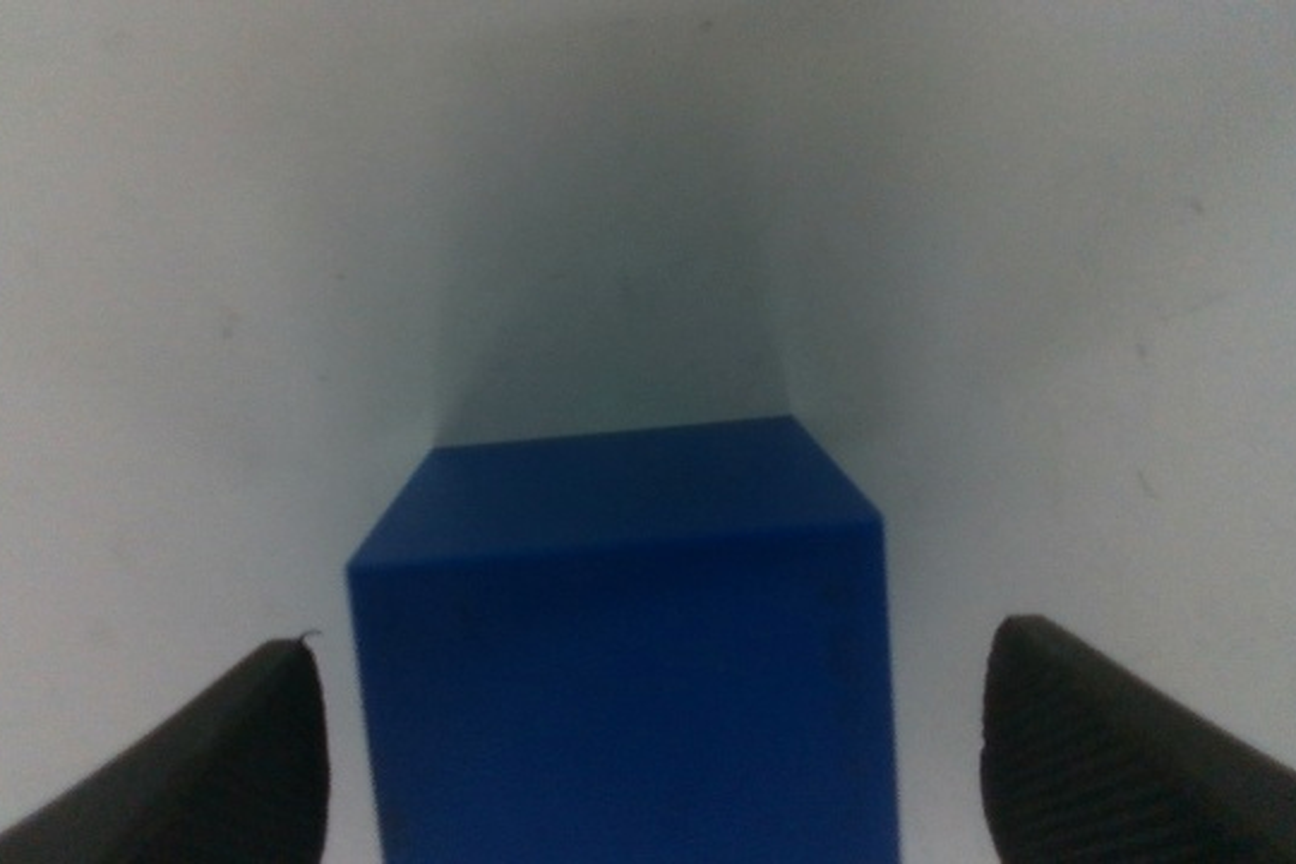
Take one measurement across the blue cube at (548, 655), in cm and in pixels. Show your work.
Actual size ≈ 5.3 cm
Endpoints: (358, 666), (888, 636)
Size in the image = √((888 - 358)² + (666 - 636)²) = 531 px
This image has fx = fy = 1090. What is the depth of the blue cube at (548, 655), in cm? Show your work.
Distance from the camera = focal length · actual size / size in the image = 1090 · 5.3 / 531 = 10.9 cm
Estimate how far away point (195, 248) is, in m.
0.145
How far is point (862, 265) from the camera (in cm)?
14.7
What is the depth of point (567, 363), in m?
0.149
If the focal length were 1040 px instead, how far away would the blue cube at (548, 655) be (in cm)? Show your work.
Distance from the camera = focal length · actual size / size in the image = 1040 · 5.3 / 531 = 10.4 cm
